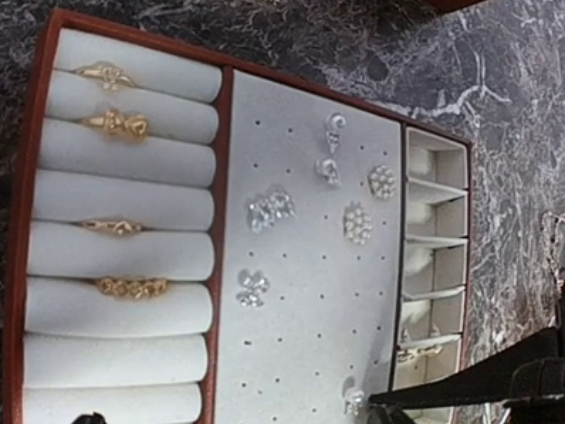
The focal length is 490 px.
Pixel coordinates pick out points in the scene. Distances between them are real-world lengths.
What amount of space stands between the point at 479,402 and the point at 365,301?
0.198 feet

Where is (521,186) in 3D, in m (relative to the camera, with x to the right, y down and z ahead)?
(0.181, -0.017, 0.339)

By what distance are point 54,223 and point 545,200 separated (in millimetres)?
379

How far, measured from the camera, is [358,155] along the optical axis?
0.624 feet

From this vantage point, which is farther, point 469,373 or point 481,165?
point 481,165

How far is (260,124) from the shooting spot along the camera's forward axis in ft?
0.529

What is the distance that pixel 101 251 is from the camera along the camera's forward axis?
0.127 meters

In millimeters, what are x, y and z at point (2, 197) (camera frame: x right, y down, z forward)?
(-84, -3, 129)

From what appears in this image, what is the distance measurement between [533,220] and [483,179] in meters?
0.090

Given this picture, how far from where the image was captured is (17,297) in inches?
4.40

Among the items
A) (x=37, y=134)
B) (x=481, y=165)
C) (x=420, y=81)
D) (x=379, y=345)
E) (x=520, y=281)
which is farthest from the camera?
(x=520, y=281)

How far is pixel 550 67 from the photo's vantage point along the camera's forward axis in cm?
40.5

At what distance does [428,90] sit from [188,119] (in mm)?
169

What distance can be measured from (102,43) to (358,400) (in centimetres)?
15.7

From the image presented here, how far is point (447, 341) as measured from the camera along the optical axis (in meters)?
0.235

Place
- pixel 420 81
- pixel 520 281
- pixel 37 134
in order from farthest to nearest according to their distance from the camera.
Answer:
pixel 520 281
pixel 420 81
pixel 37 134

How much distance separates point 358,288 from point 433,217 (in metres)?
0.087

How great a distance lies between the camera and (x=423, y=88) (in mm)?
262

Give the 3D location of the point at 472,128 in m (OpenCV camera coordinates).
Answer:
(0.123, -0.052, 0.294)

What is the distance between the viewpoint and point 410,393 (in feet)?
0.573

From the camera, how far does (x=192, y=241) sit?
0.473 ft

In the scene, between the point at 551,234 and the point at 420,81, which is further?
the point at 551,234

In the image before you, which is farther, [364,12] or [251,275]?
[364,12]
